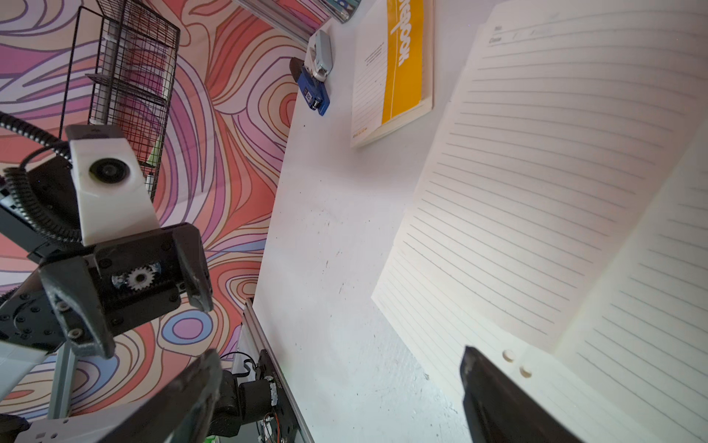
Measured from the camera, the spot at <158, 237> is 8 in away.
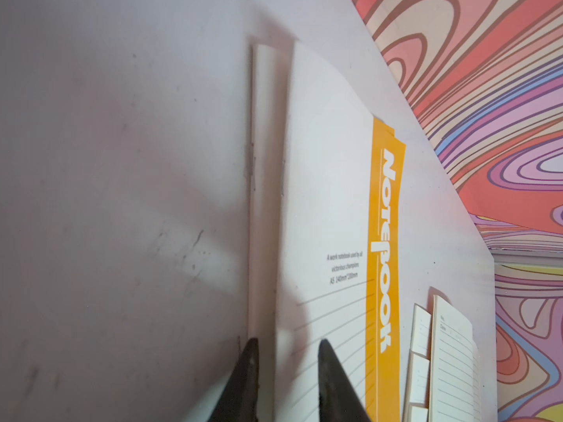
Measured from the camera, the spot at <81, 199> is 3 in away.
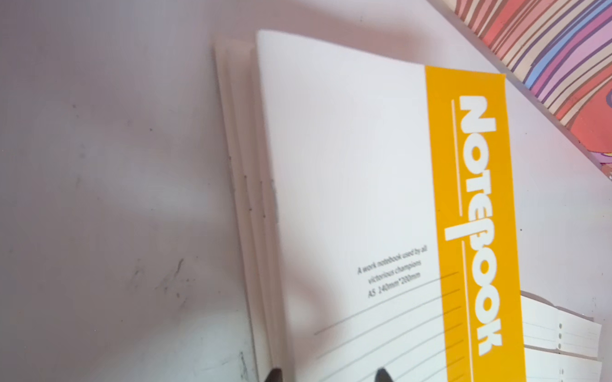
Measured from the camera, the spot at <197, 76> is 5 in away.
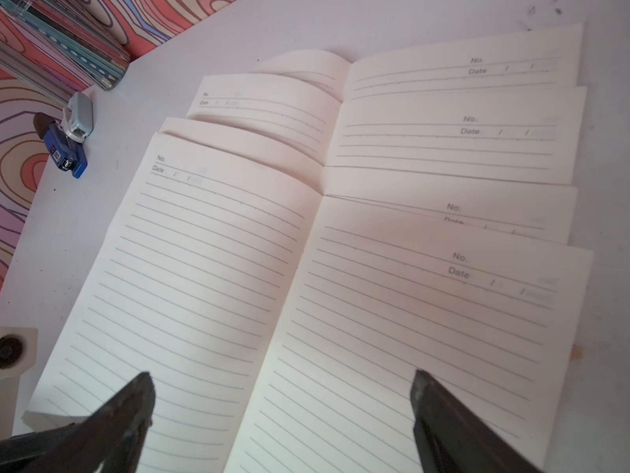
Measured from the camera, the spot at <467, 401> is 6 in away.
